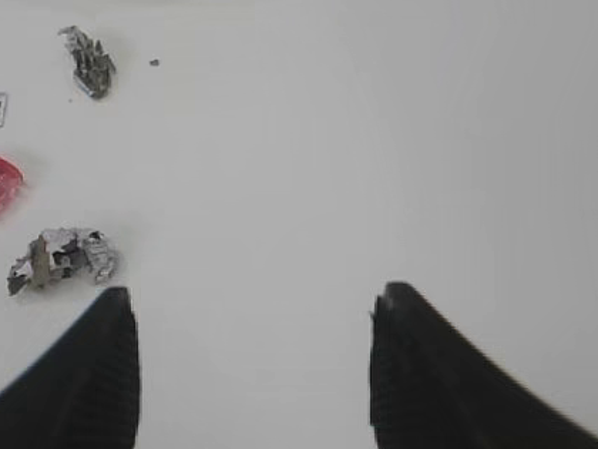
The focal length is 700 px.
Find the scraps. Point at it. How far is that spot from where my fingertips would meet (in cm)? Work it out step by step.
Where the fingertips would meet: pixel (251, 305), depth ~ 12.1 cm
Scraps: pixel (63, 257), depth ~ 35.2 cm
Ahead = object depth - fingertip depth = 35.2 - 12.1 = 23.1 cm
Right of the fingertips ~ -9.7 cm
Down from the fingertips ~ 2.4 cm
Distance = sqrt(ahead**2 + right**2 + down**2) = sqrt(23.1**2 + (-9.7)**2 + 2.4**2) = 25.2 cm
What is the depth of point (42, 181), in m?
0.412
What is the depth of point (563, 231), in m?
0.376
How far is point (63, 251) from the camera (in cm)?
35.1
